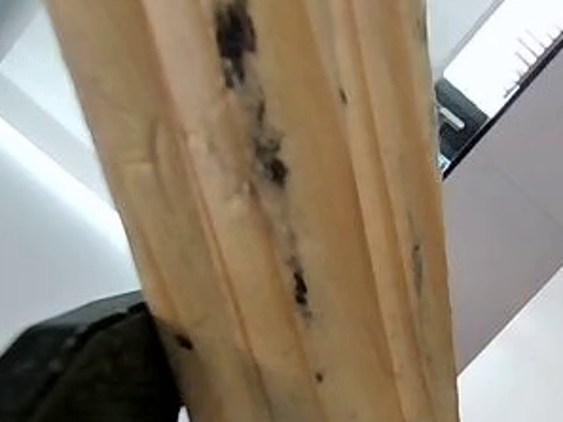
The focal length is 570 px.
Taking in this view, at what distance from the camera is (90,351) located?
70mm

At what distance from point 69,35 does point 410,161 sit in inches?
1.75

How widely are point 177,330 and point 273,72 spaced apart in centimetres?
3.7

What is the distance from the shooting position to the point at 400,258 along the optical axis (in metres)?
0.075

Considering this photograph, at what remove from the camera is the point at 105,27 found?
7.5cm

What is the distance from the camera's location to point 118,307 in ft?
0.264

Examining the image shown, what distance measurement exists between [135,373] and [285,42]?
1.77 inches

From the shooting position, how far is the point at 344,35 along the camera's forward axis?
6.9 cm

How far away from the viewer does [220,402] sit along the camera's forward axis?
8.2cm

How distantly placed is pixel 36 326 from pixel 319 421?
0.037 metres

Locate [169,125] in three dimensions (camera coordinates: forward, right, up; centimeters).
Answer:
(7.6, -1.3, 1.0)

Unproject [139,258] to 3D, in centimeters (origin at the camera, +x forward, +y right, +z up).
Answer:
(8.2, -1.9, -0.7)

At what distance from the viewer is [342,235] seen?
74 mm

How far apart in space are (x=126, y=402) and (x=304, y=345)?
0.075 ft

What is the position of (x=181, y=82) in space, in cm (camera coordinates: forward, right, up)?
(7.2, -1.1, 1.5)

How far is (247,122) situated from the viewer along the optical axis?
0.232 feet

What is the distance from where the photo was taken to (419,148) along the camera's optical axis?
2.97 inches
